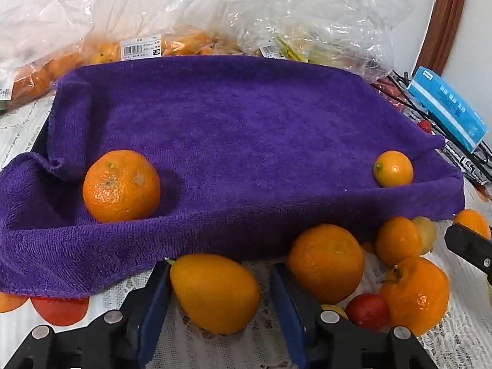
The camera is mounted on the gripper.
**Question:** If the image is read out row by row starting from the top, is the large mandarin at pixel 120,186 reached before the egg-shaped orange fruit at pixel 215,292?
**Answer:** yes

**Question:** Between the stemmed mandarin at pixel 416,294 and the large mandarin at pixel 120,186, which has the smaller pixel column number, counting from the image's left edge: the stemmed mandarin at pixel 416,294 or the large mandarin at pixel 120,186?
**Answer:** the large mandarin

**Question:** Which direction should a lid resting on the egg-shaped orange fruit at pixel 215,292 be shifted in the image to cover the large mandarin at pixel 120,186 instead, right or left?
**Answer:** left

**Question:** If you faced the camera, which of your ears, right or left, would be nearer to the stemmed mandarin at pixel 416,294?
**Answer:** left

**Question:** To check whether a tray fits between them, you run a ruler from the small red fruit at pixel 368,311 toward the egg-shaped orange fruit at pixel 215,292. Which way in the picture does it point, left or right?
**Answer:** left

